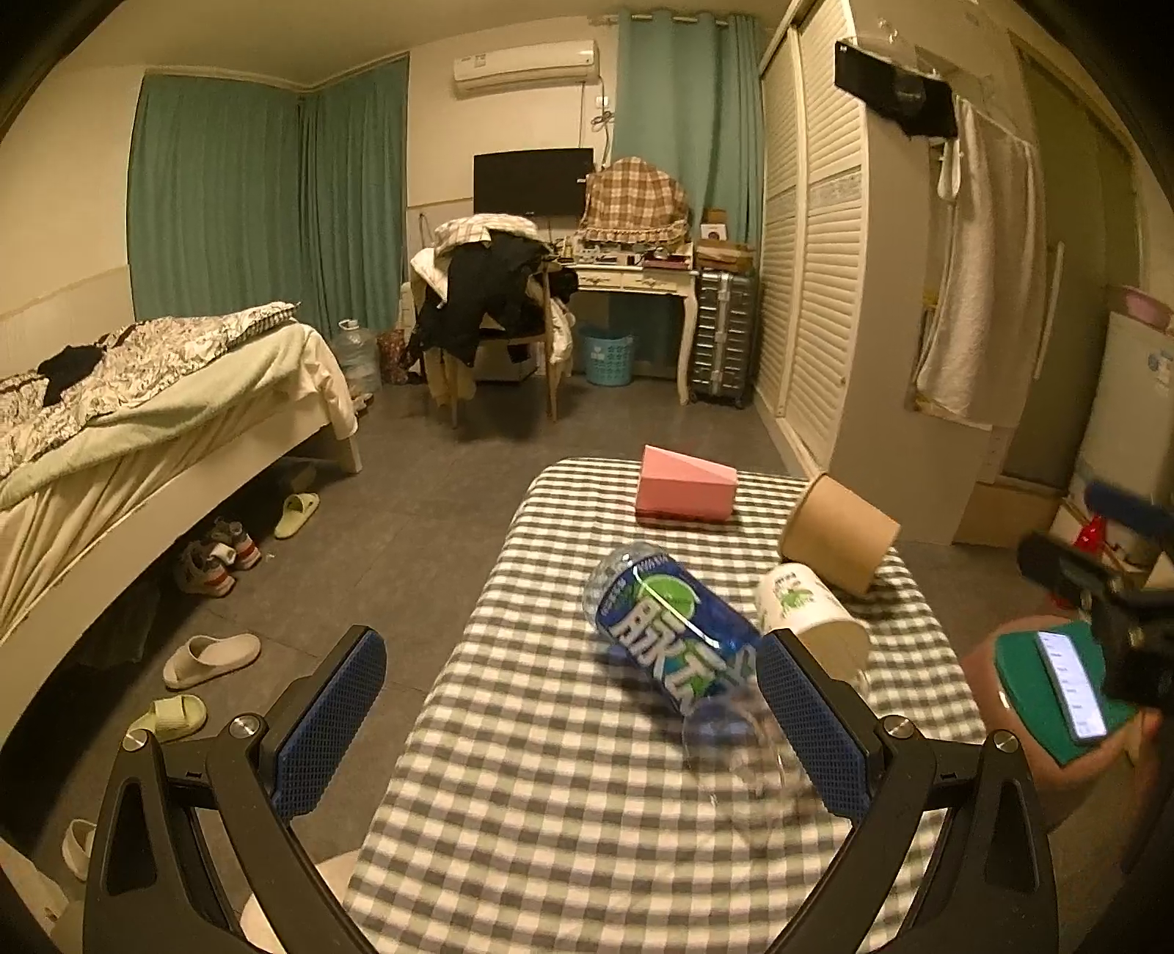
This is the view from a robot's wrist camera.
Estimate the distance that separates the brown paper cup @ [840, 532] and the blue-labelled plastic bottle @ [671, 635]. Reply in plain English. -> distance from the brown paper cup to the blue-labelled plastic bottle is roughly 0.180 m
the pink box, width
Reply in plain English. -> The pink box measures 0.063 m across.
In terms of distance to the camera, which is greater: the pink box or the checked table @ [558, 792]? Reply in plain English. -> As for the pink box and the checked table, the farther away is the pink box.
